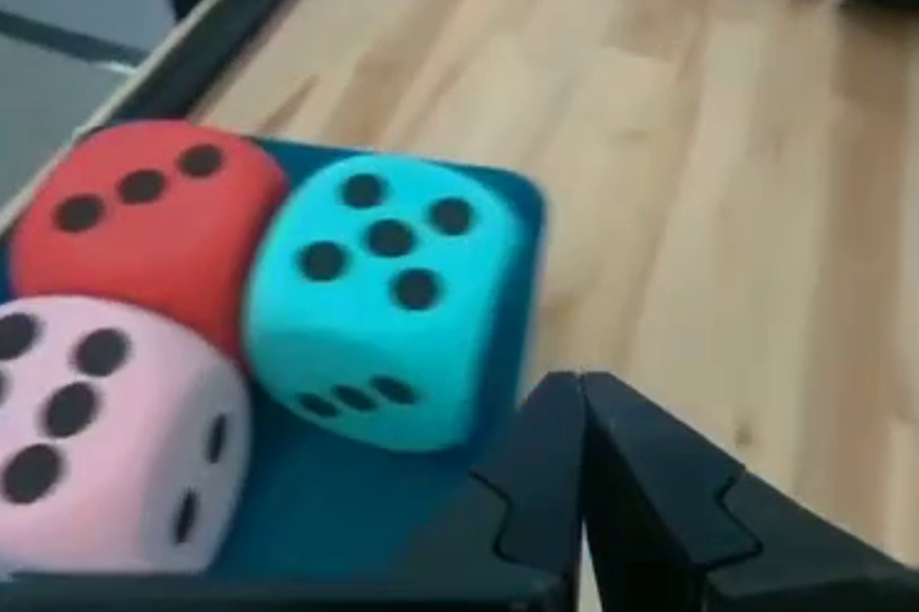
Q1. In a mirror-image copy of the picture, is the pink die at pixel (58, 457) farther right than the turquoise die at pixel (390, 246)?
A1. yes

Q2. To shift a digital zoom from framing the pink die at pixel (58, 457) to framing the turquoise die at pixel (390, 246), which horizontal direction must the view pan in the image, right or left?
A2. right

